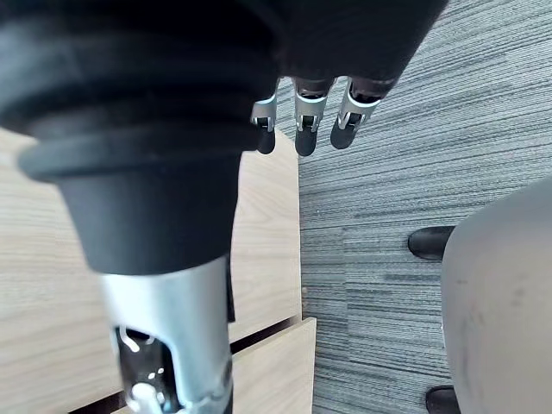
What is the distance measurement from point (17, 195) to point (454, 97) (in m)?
0.720

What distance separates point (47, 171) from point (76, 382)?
28.0 centimetres

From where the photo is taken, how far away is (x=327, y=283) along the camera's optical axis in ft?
2.135

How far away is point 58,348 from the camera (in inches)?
8.87

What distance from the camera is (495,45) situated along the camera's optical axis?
1.655ft

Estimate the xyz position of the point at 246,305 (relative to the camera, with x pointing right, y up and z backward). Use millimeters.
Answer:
(-39, -155, -456)

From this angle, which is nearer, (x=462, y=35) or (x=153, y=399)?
(x=153, y=399)

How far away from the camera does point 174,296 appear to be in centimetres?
5.9

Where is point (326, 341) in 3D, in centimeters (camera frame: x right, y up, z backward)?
(14.3, -30.5, -63.7)

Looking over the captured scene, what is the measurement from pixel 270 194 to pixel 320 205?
184mm

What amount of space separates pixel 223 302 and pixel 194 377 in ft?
0.060

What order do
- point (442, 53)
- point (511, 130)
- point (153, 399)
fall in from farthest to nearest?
point (442, 53) > point (511, 130) > point (153, 399)

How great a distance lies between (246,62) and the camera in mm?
54

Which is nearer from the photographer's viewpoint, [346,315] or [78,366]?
[78,366]

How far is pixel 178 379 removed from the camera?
0.201 ft

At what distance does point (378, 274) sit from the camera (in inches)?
23.17

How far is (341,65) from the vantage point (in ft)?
0.246

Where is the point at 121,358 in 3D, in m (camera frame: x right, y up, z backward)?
(-0.035, -0.034, -0.062)

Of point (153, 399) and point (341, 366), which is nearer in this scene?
point (153, 399)

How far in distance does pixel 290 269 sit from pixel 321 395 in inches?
12.43

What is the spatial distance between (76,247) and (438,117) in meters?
0.672

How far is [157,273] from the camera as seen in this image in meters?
0.057

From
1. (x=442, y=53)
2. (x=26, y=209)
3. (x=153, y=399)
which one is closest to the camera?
(x=153, y=399)
